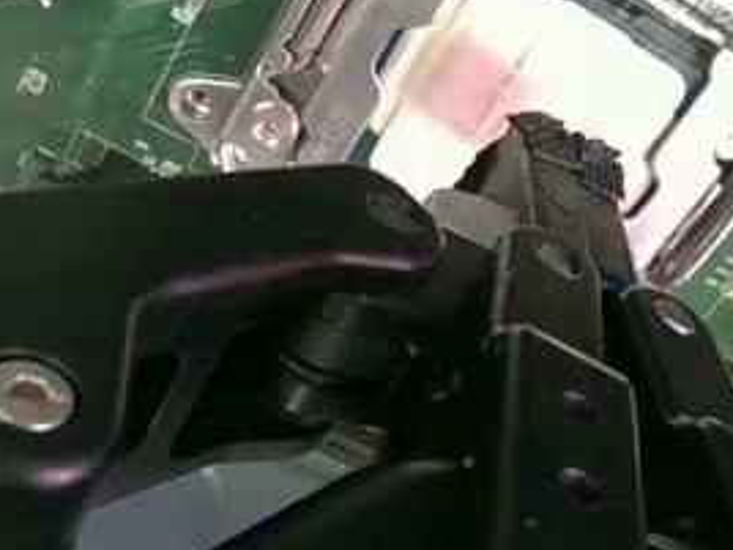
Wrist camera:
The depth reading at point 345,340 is 107 mm.
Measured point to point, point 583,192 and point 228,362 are 58 mm apart.
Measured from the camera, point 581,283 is 119 mm away.
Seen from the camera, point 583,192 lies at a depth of 143 mm.
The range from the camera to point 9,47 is 186 mm.
